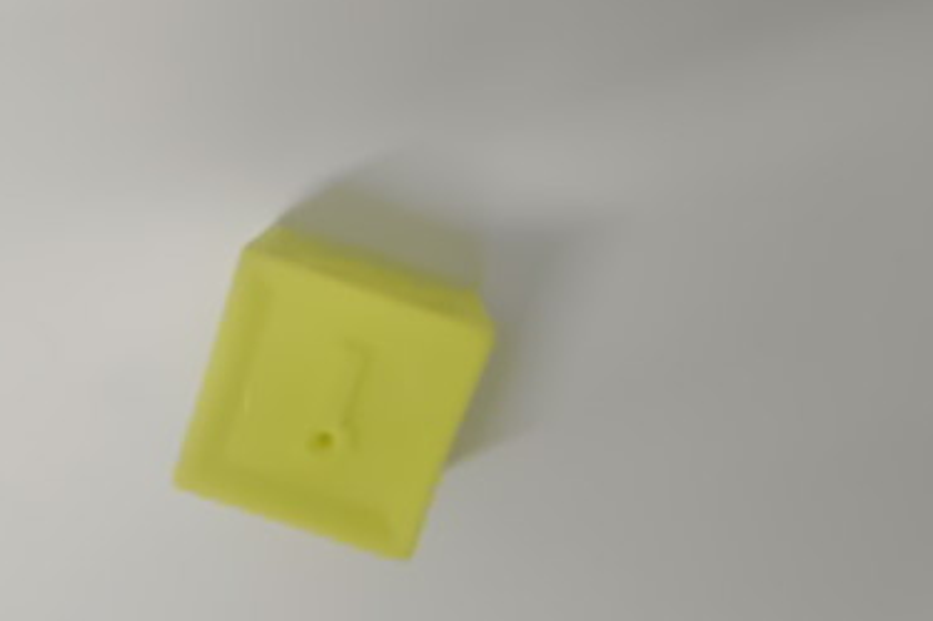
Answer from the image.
The estimated width of the yellow cube located at (348, 360) is 5.2 cm.
